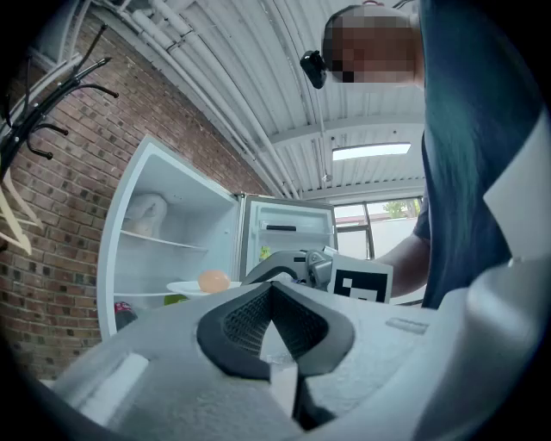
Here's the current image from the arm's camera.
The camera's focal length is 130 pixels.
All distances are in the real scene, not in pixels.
- distance between the spot at pixel (378, 216) and the spot at pixel (236, 220): 3.93 meters
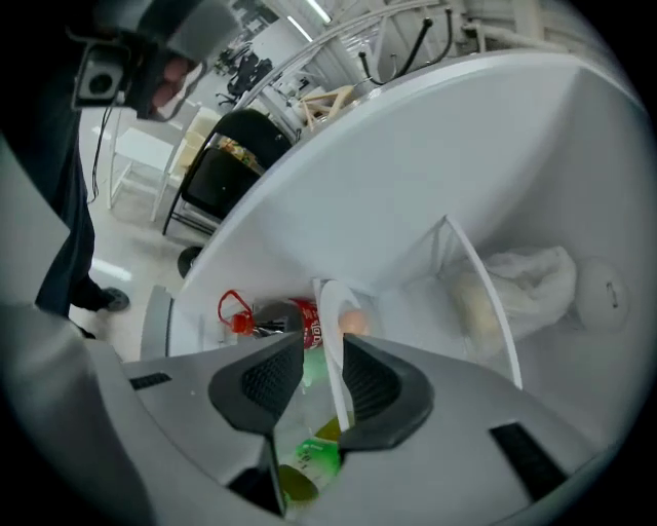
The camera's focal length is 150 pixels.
- distance between the spot at pixel (427, 157) and the spot at pixel (306, 271): 0.19 meters
